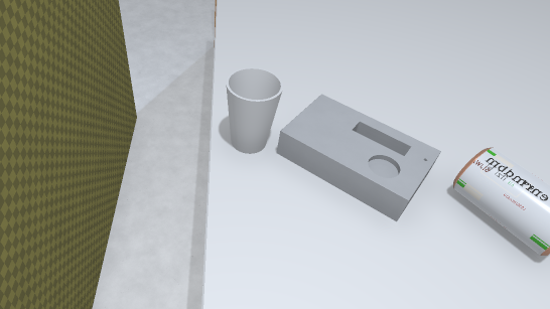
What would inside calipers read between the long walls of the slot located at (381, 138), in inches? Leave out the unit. 0.9
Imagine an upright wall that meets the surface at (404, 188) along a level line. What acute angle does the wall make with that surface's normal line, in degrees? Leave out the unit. 0
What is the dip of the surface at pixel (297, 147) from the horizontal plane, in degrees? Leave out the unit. 89
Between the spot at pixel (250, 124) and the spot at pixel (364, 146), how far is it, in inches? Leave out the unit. 5.7
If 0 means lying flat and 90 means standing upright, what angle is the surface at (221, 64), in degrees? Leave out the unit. 0
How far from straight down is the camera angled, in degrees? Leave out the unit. 46
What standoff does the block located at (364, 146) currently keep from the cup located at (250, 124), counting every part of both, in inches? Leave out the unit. 0.5
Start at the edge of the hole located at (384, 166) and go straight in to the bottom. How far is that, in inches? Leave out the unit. 0.3
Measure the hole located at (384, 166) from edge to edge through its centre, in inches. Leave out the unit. 1.5
